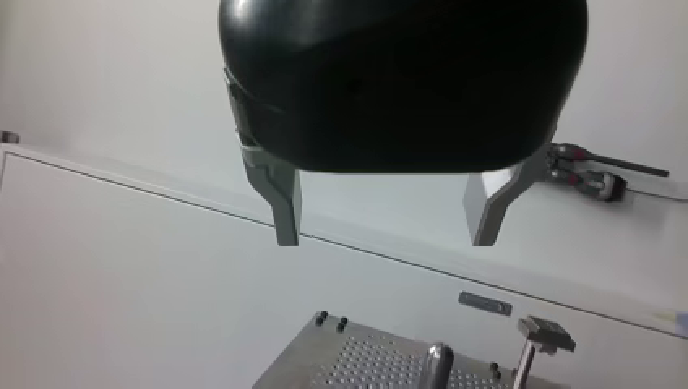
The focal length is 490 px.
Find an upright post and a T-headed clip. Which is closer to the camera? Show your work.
Upright post: pixel (438, 365), depth: about 20.7 cm
T-headed clip: pixel (546, 336), depth: about 46.4 cm
Compare the depths: 20.7 < 46.4
Closer: upright post
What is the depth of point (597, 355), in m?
1.077
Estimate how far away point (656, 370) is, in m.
1.057
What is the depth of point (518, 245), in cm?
134.7
